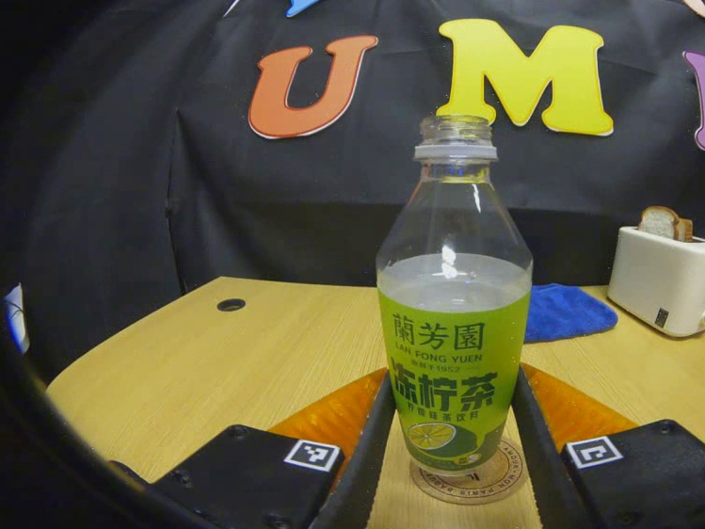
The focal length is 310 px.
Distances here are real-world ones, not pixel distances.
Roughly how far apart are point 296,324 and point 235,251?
0.33 meters

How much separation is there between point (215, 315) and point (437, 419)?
1.447 feet

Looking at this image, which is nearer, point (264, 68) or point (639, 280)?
point (639, 280)

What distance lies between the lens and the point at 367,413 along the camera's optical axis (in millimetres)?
108

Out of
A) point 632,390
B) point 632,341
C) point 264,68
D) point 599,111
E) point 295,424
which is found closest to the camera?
point 295,424

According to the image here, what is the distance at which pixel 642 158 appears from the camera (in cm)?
30.8

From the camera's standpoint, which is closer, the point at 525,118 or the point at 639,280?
the point at 639,280

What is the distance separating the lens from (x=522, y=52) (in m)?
0.33

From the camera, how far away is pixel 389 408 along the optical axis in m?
0.12

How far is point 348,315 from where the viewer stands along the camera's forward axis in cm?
45.2

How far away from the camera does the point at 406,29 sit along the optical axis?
0.41 metres

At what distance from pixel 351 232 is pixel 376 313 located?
0.570ft

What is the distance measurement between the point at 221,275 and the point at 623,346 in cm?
79.9

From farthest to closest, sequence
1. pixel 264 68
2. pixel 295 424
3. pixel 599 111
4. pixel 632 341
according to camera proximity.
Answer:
pixel 264 68 > pixel 599 111 > pixel 632 341 > pixel 295 424

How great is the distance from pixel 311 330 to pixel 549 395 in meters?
0.34

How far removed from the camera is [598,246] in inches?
15.21

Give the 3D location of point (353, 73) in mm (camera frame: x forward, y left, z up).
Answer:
(472, 31, 405)

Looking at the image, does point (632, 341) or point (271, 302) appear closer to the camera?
point (632, 341)

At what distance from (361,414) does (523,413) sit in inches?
2.60

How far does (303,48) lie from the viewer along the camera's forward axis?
504 mm

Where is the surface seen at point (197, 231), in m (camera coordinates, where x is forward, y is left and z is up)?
(0.686, 0.402, 0.085)

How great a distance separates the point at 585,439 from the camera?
0.06 meters

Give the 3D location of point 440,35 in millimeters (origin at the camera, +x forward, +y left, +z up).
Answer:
(388, -117, 483)
